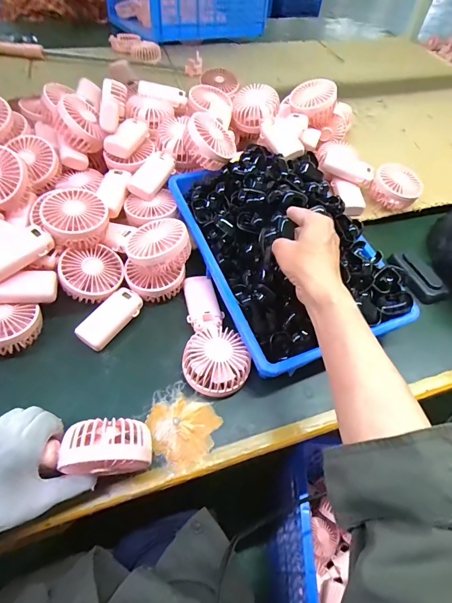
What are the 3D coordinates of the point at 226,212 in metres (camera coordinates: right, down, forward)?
(0.001, -0.132, 0.511)

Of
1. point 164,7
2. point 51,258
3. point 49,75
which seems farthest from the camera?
point 164,7

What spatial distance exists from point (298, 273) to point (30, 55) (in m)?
1.04

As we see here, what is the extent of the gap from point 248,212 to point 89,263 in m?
0.24

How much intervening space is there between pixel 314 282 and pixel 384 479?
17.6 centimetres

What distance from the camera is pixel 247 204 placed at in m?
0.50

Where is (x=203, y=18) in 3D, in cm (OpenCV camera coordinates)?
(-7.2, -89.2, 108.6)

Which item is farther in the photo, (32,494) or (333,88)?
(333,88)

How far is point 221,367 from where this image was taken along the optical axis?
41.8 centimetres

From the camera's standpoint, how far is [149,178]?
55.0cm

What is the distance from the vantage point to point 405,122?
84.1cm

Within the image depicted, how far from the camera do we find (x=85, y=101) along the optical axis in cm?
58.3

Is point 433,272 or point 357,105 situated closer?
point 433,272

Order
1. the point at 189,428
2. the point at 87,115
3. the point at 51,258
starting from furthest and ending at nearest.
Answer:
the point at 87,115 > the point at 51,258 > the point at 189,428

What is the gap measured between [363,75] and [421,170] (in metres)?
0.49

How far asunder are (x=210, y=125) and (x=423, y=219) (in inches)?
17.55

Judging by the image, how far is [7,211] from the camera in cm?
51.6

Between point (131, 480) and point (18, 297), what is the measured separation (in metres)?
0.27

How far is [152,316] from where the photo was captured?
0.51 m

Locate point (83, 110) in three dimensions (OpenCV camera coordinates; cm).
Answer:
(-23.2, -31.1, 56.0)

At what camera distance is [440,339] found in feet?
1.84

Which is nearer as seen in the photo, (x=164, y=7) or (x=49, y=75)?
(x=49, y=75)

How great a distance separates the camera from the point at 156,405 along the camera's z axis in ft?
1.41
